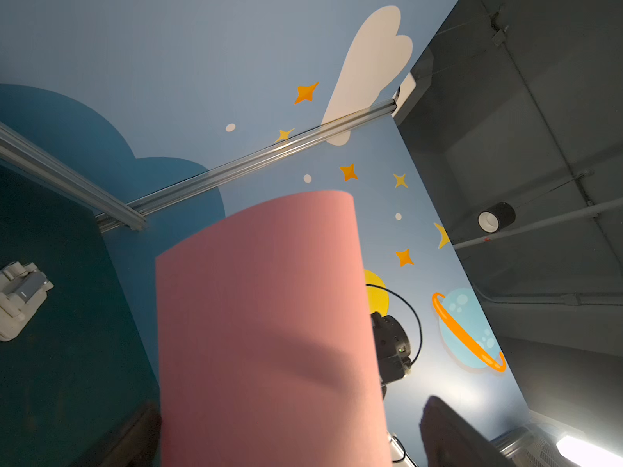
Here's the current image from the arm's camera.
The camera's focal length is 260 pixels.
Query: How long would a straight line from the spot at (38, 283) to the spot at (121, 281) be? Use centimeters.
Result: The distance is about 29.7 centimetres.
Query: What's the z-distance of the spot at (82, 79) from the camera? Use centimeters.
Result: Roughly 36.7 centimetres from the viewpoint.
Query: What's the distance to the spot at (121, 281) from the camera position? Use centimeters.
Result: 62.0 centimetres or so.
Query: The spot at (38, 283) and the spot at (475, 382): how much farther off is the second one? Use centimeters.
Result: Just about 40.6 centimetres.
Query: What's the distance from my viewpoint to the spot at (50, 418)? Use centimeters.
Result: Maybe 29.9 centimetres.
